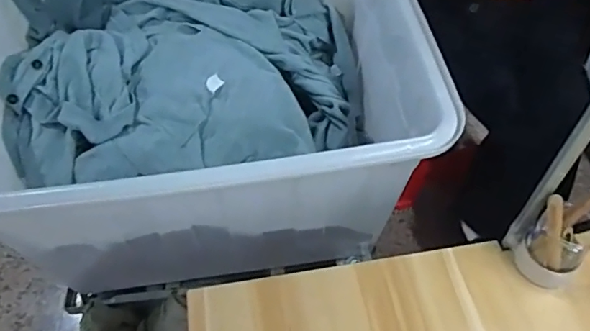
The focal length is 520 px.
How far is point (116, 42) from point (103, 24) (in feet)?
0.434

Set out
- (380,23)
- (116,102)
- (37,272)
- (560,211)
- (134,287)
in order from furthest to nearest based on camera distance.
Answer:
(37,272) → (134,287) → (380,23) → (116,102) → (560,211)

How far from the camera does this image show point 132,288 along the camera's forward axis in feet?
4.526

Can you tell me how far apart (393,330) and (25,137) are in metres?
0.891

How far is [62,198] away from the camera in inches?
33.93

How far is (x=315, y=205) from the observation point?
3.484ft

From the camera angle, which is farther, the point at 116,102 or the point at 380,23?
the point at 380,23

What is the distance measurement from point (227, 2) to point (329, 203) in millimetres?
612

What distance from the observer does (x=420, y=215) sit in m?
1.616

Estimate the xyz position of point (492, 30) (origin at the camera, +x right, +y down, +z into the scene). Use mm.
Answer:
(465, -318, 1223)

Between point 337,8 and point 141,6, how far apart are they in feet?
1.687

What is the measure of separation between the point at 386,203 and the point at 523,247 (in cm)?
36.8

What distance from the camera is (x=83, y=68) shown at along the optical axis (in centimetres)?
114.6

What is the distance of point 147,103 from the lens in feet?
3.609

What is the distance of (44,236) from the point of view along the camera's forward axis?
1.645 meters

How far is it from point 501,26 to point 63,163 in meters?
1.052

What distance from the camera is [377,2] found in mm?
1223

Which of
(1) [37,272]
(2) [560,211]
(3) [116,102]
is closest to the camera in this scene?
(2) [560,211]

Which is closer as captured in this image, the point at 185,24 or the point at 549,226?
the point at 549,226

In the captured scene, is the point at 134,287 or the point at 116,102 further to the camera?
the point at 134,287

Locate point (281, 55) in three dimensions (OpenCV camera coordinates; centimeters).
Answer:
(-3.4, -27.7, 129.8)

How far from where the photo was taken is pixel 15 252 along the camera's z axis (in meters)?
1.605

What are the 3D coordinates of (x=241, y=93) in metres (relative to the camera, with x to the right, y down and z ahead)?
(-0.118, -0.160, 1.136)
